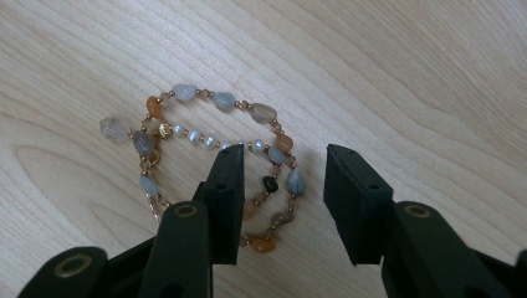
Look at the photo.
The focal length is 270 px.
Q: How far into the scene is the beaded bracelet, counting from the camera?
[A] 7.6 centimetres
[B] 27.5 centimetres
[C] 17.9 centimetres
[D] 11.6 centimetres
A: [D] 11.6 centimetres
